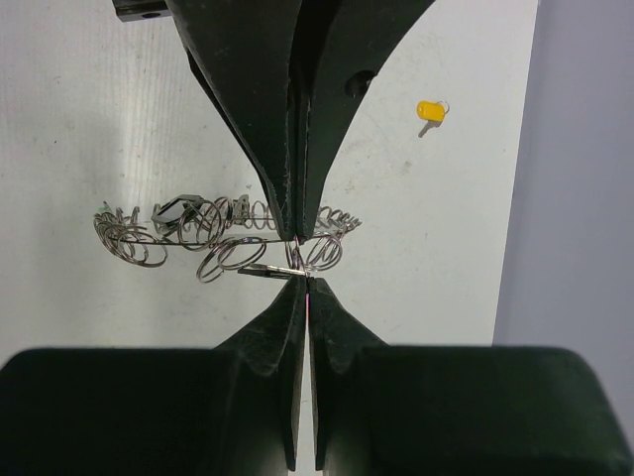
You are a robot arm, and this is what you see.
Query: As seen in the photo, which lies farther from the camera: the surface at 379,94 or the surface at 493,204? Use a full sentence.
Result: Of the pair the surface at 379,94 and the surface at 493,204, the one farther out is the surface at 493,204.
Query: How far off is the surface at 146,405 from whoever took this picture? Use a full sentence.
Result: The picture puts the surface at 146,405 at a depth of 3.1 cm.
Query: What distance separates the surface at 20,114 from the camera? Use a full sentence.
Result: Along the camera's viewing axis, the surface at 20,114 is 27.9 cm out.
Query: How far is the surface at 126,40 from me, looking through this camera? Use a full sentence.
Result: The surface at 126,40 lies at roughly 31.0 cm from the camera.
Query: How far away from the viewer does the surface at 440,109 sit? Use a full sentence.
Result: The camera sees the surface at 440,109 at a depth of 52.6 cm.
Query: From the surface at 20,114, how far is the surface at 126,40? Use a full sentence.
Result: The Euclidean distance from the surface at 20,114 to the surface at 126,40 measures 9.8 cm.
